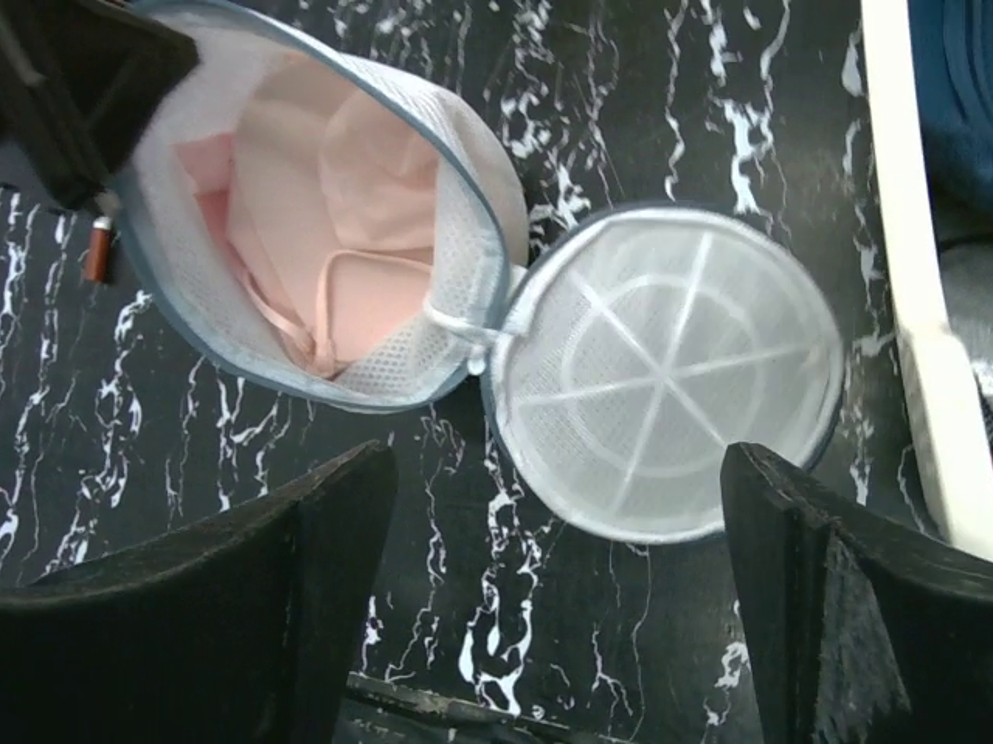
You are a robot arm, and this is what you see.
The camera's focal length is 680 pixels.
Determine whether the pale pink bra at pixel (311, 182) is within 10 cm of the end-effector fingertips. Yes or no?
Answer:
No
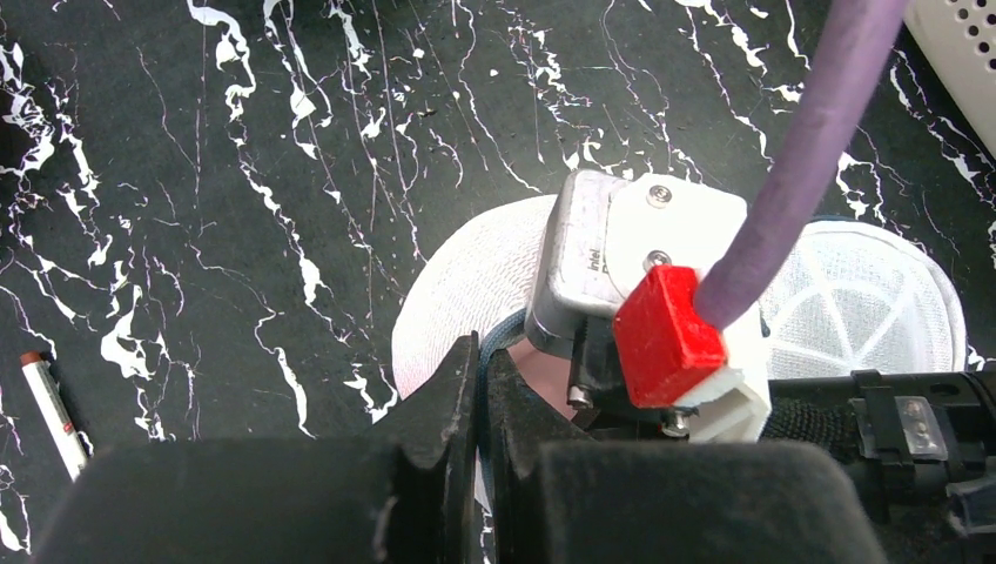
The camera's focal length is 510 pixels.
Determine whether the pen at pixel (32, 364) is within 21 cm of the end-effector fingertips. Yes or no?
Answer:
No
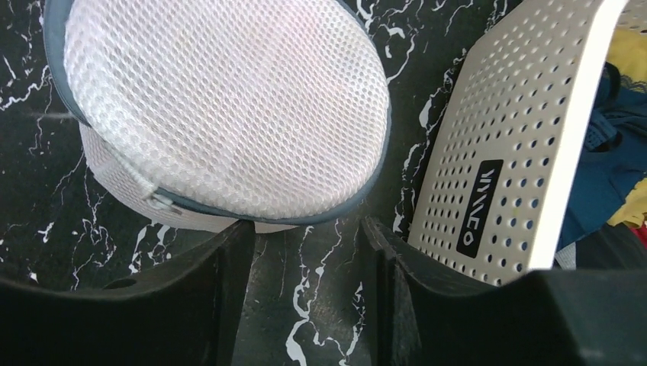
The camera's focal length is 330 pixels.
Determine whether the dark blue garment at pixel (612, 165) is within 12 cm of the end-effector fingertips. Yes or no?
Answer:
No
